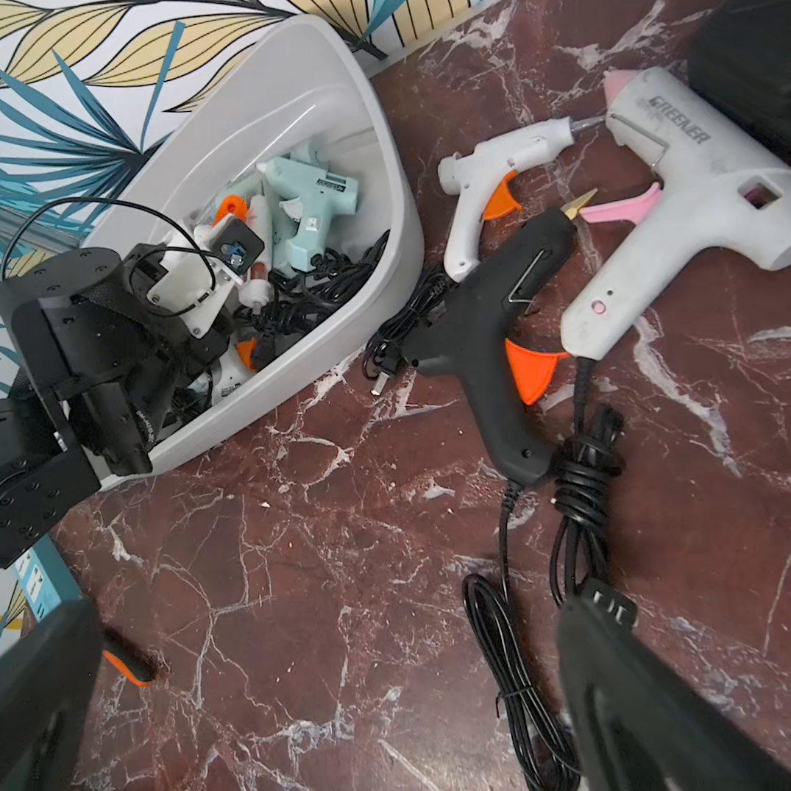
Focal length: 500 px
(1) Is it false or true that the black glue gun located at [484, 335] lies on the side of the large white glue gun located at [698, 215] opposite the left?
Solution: False.
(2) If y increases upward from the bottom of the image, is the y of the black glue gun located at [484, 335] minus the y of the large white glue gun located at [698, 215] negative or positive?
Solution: Negative.
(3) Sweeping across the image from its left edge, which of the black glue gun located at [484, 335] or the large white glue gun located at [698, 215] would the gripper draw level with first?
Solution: The black glue gun.
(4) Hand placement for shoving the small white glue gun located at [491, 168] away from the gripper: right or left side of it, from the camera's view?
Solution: Left.
